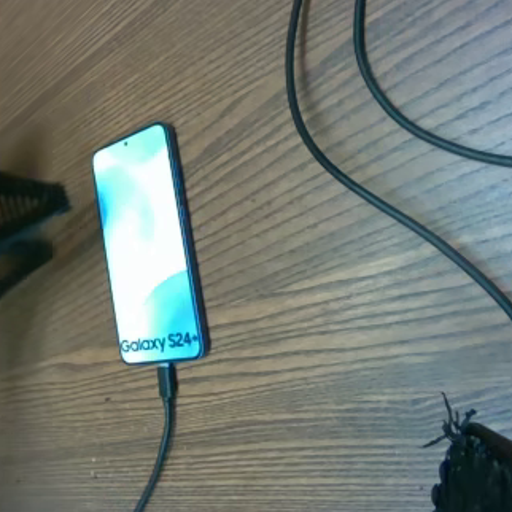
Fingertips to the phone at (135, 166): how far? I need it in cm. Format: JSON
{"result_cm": 28.6}
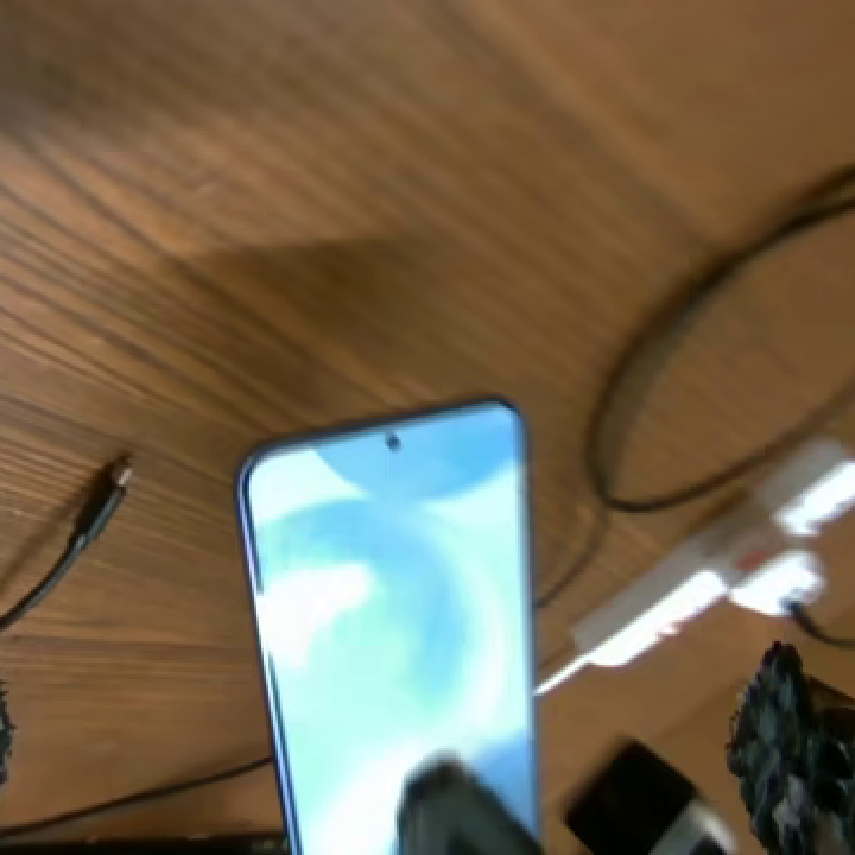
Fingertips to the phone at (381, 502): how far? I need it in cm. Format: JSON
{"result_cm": 9.1}
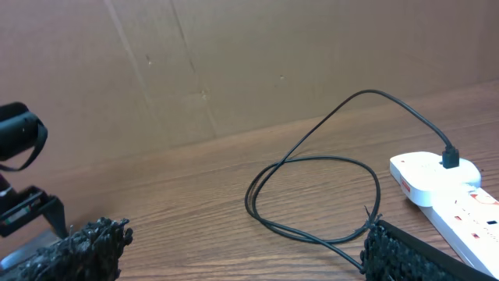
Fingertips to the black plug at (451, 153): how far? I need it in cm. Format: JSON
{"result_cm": 27.2}
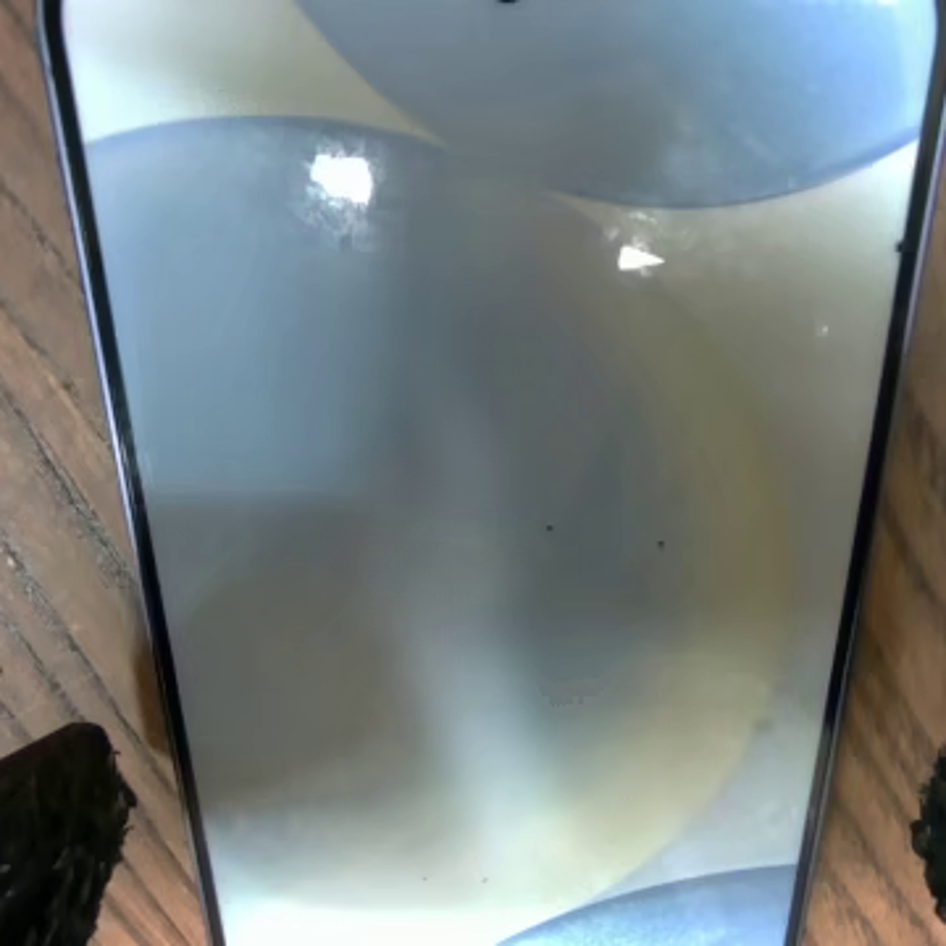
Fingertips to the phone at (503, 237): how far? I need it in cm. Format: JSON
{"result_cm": 5.8}
